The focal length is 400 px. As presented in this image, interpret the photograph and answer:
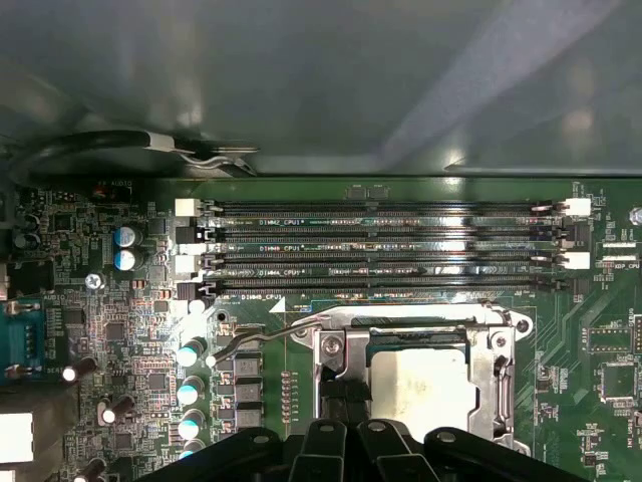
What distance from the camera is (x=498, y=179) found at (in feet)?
0.546

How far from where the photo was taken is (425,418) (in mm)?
162

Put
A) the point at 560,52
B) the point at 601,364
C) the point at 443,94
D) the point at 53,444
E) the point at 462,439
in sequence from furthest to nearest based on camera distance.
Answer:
the point at 601,364 → the point at 53,444 → the point at 462,439 → the point at 443,94 → the point at 560,52

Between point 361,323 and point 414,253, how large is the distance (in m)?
0.037

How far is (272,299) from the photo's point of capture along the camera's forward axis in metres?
0.165

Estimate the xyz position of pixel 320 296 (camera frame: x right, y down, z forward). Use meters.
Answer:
(0.000, 0.021, 0.166)

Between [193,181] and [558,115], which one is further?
[193,181]

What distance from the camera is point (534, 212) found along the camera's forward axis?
165mm

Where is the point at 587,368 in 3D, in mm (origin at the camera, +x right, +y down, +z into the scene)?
(118, 54, 174)

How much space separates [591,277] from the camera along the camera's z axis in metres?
0.172

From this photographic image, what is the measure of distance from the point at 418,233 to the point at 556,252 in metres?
0.055

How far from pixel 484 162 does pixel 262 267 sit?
0.095m

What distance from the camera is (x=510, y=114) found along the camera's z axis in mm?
91

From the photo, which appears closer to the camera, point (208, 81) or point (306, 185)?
point (208, 81)

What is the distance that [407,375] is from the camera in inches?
6.32

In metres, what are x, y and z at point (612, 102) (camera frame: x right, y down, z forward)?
(0.060, -0.030, 0.081)

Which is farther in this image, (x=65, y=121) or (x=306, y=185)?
(x=306, y=185)

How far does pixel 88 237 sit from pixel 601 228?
0.217 m

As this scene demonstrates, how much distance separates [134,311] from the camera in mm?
162

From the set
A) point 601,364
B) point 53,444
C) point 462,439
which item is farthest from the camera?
point 601,364

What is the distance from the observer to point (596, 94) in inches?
3.04

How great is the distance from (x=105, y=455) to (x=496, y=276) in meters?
0.179

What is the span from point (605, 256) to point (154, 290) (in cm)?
19.4
